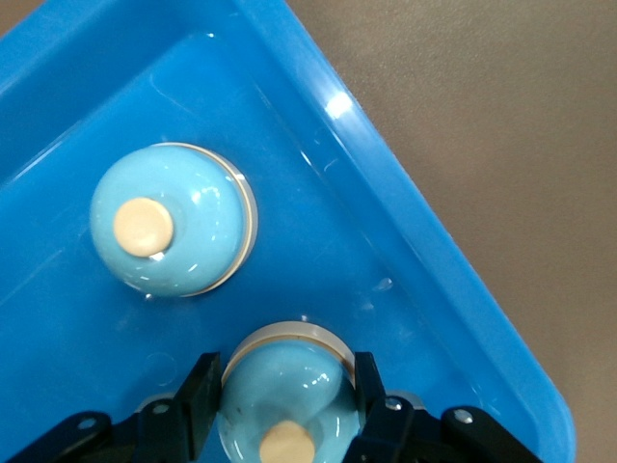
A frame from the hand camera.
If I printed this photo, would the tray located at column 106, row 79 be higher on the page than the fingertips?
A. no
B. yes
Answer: B
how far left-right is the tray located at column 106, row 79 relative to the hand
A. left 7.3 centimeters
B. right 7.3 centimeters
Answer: A
